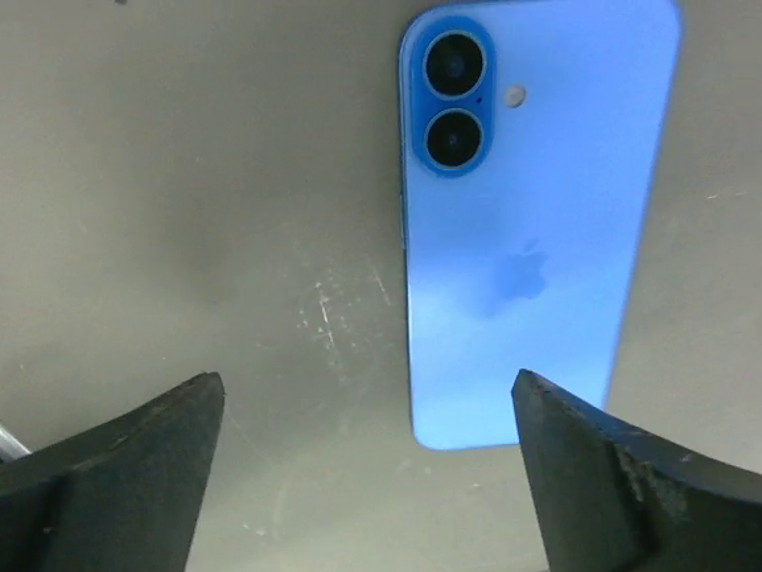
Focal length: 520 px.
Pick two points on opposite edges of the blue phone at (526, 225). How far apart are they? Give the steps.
Physical span ≈ 7.1 cm
Opposite edges: (404, 225), (641, 225)
Span in the image = 641 - 404 = 237 px
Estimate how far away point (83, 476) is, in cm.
7.9
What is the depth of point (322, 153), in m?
0.146
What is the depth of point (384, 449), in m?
0.206
